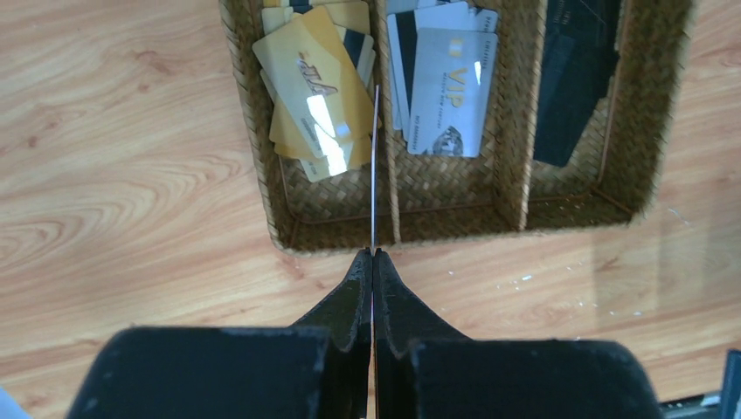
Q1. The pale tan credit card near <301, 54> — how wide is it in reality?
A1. About 5.1 cm

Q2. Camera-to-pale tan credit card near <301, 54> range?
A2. About 24.4 cm

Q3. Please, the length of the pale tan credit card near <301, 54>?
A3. About 8.4 cm

